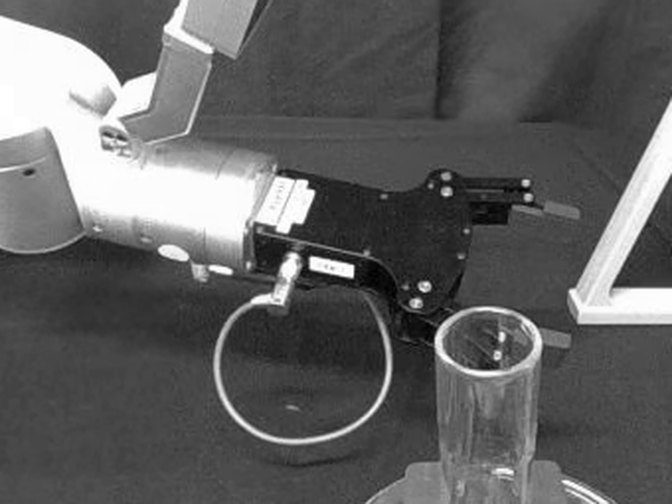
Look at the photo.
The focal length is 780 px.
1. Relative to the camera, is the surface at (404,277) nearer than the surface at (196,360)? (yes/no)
yes
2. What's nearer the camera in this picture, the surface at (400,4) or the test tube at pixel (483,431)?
the test tube at pixel (483,431)
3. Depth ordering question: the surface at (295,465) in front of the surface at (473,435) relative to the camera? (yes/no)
no
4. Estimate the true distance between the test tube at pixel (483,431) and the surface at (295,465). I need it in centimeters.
around 26.6 centimetres
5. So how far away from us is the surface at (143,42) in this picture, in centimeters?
around 74.9 centimetres
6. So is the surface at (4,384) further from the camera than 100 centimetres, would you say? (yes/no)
no
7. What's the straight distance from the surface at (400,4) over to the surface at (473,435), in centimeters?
around 65.6 centimetres
